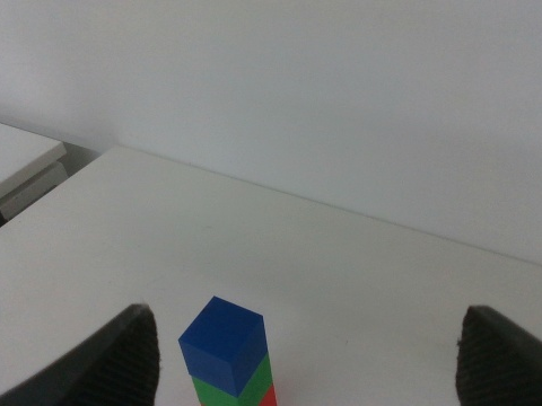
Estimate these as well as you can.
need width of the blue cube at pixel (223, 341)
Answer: Approx. 6.3 centimetres
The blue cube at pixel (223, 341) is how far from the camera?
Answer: Approx. 38.9 centimetres
